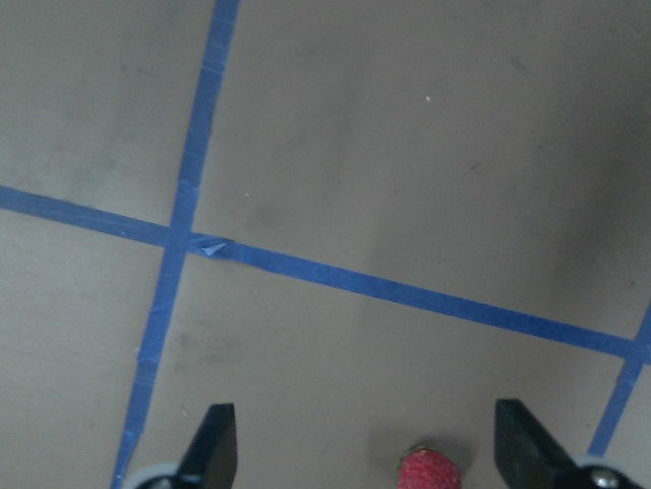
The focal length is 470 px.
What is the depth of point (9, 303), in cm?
21.9
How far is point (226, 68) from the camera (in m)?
0.204
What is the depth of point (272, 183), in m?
0.214
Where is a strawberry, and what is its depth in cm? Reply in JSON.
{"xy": [425, 469], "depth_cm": 22.3}
